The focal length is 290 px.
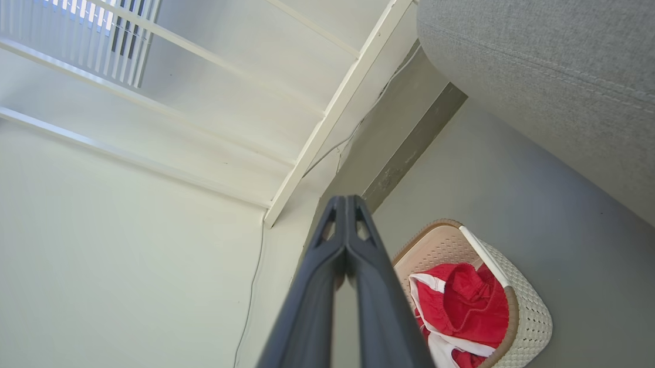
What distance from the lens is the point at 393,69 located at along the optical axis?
997 mm

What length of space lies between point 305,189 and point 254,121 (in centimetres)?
32.6

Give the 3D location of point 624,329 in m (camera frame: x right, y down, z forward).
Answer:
(0.364, 0.180, 0.326)

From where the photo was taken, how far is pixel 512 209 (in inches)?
20.07

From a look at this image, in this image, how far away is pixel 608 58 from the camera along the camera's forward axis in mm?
157

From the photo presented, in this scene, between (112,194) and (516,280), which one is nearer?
(516,280)

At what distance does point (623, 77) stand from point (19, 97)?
124.3 centimetres

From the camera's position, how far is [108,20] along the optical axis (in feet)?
2.481

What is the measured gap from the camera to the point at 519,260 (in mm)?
469

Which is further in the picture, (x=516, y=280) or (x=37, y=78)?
(x=37, y=78)

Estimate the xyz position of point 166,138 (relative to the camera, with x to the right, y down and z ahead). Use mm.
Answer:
(-526, -152, 954)

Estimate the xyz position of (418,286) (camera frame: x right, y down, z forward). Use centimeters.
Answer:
(15.8, 17.9, 49.7)

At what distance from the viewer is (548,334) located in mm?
377

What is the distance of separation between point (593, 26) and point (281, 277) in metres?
1.080

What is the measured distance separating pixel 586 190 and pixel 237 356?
1.079 m

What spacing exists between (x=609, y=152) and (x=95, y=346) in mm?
1179

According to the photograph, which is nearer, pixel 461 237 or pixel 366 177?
pixel 461 237

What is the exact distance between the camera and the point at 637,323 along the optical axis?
316 mm

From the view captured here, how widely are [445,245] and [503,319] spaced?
0.451 feet

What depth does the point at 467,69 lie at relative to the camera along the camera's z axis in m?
0.323

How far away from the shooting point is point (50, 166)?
0.819 metres
